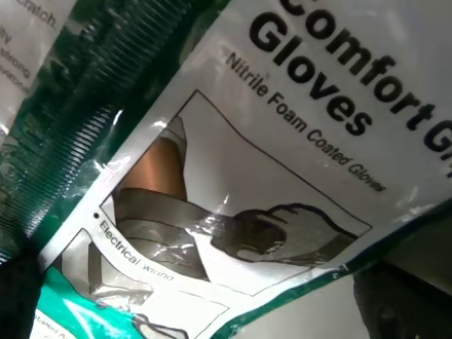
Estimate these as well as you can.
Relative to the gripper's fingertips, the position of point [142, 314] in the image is lower.
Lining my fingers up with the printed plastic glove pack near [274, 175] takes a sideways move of 2 centimetres right.
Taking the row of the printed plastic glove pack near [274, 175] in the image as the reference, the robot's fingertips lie below it.
